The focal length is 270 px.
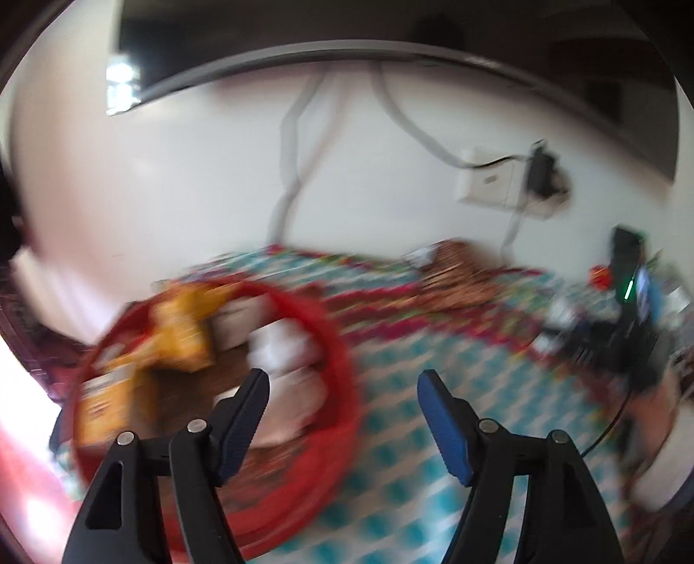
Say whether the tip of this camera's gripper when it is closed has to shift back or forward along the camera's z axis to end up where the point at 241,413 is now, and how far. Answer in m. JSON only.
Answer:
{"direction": "back", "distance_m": 0.054}

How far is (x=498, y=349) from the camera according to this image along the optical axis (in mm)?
283

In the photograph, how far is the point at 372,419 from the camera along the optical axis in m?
0.22

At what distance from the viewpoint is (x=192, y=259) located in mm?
478

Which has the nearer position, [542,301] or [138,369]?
[138,369]

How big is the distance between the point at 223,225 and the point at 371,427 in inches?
15.81

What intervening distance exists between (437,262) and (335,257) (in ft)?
0.53

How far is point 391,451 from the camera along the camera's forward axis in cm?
19.7

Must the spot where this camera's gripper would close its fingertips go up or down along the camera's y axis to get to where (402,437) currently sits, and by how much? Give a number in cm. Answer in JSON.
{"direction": "down", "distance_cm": 8.6}

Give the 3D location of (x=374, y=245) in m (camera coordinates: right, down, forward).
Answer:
(0.053, -0.089, 0.429)

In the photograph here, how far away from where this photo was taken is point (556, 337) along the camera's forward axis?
0.745 feet

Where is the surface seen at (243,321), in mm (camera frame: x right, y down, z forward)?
(-107, 24, 274)

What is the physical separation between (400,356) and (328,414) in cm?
10.2

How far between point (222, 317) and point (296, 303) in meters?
0.09

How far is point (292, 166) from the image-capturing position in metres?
0.36

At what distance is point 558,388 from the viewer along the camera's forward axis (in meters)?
0.23

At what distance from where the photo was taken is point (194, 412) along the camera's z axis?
215 mm

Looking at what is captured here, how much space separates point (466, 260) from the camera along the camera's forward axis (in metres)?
0.34

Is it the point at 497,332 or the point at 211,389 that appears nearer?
the point at 211,389

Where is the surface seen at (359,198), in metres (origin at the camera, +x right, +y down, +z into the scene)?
(0.026, -0.153, 0.381)

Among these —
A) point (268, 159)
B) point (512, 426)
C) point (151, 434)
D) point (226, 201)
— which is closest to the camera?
point (151, 434)

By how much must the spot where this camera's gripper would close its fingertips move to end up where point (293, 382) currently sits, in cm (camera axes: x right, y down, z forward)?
(-3.9, 3.0, 7.1)

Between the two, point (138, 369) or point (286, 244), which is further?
point (286, 244)

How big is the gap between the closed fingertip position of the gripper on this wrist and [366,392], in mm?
129

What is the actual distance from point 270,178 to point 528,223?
43.4 cm

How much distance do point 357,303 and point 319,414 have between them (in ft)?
0.54

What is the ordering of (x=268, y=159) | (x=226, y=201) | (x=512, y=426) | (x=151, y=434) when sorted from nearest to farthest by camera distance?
(x=151, y=434), (x=512, y=426), (x=268, y=159), (x=226, y=201)
